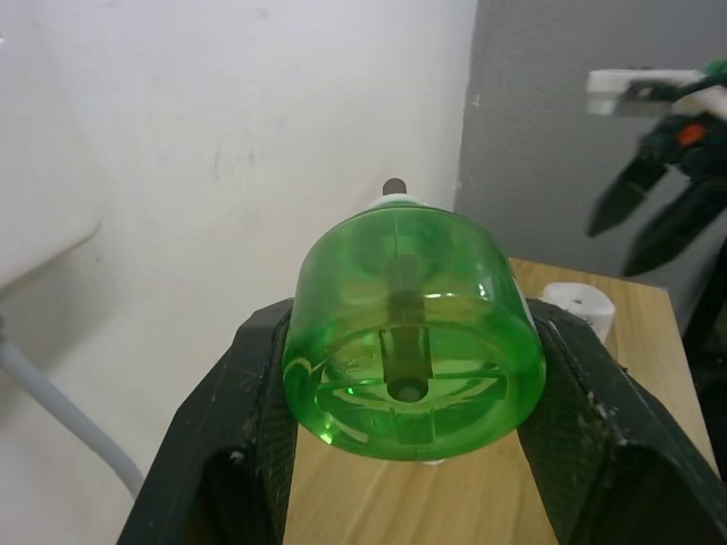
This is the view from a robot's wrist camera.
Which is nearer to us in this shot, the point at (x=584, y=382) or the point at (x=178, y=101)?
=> The point at (x=584, y=382) is closer to the camera.
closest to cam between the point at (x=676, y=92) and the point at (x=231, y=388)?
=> Pretty sure it's the point at (x=231, y=388).
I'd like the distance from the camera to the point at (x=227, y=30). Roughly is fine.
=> It's roughly 0.23 meters from the lens.
